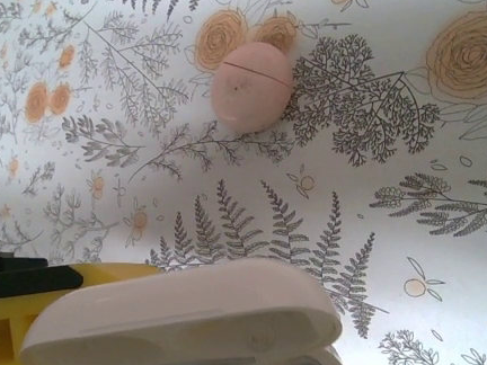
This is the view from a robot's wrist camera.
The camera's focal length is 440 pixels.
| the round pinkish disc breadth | 4.7 cm |
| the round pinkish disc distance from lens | 23.6 cm |
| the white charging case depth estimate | 8.1 cm |
